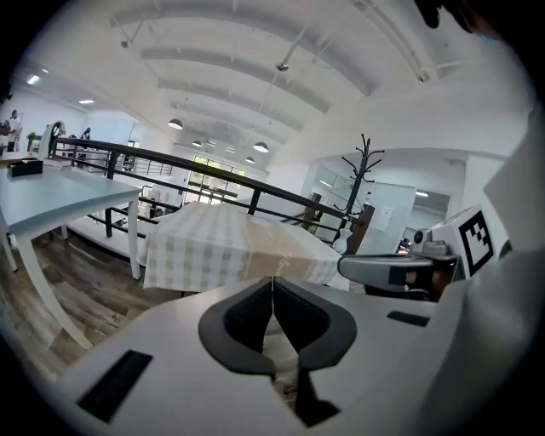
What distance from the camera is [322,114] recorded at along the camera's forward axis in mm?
2974

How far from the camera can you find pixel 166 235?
1.207ft

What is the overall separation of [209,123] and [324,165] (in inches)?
191.42

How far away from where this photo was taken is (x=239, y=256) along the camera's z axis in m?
0.47

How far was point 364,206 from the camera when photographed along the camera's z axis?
168.2cm

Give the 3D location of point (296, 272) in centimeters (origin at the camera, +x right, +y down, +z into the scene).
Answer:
(11.4, 26.5, 58.2)

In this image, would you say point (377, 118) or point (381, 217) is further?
point (381, 217)

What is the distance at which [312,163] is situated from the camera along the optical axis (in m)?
3.69

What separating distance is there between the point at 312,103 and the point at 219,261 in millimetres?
4088

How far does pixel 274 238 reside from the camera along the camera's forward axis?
700 millimetres

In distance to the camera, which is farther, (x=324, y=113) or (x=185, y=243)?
(x=324, y=113)

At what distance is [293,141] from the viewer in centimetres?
439.3

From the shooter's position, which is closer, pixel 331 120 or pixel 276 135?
pixel 331 120

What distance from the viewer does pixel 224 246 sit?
0.45 m

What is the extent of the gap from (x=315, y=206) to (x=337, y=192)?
3.67m

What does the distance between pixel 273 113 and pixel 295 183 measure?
2426mm

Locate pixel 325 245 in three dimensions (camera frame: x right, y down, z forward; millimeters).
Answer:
(379, 208, 876)
